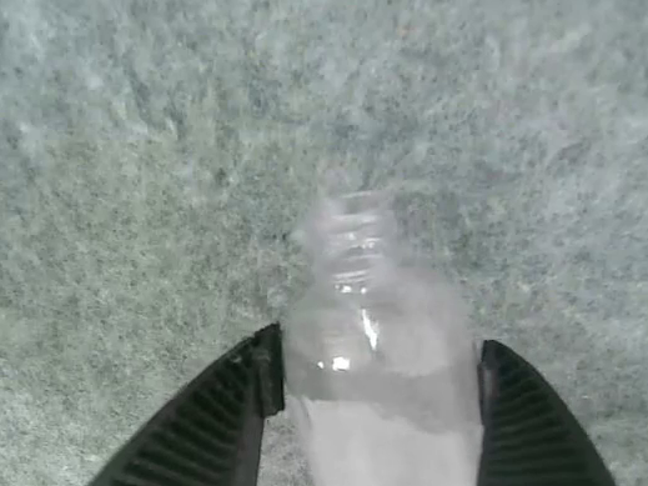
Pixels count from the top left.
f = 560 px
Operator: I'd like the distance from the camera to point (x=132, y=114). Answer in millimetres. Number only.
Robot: 146
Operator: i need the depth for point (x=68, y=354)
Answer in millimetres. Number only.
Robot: 182
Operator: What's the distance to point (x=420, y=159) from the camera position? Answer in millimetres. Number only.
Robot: 133
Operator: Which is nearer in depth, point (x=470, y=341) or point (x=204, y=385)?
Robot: point (x=204, y=385)
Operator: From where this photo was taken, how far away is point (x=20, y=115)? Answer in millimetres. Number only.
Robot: 153
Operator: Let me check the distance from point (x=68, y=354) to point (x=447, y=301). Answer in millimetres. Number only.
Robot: 120
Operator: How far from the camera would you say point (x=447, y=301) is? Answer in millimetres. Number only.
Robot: 139
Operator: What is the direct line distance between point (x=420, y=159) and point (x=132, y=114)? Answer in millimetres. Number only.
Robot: 73
